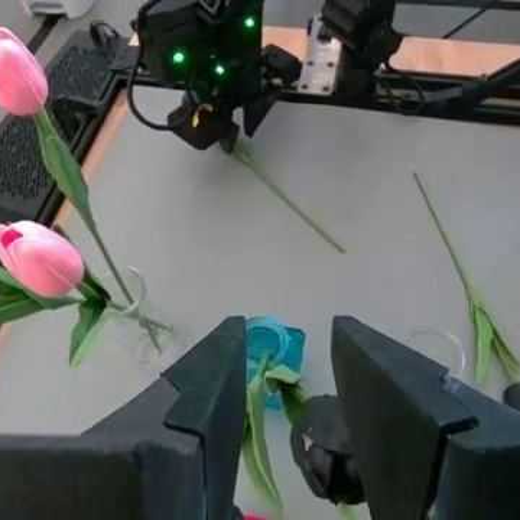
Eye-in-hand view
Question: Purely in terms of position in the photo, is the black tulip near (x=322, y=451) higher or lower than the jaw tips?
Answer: Lower

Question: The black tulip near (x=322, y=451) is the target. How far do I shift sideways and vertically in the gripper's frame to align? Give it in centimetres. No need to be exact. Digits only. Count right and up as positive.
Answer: [2, -6]

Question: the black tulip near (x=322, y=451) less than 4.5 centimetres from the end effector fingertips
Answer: No

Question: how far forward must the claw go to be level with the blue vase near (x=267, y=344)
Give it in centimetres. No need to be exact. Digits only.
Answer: 24

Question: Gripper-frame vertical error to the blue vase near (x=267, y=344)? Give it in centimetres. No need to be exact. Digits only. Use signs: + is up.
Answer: -14

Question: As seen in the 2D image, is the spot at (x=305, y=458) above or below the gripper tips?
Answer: Below

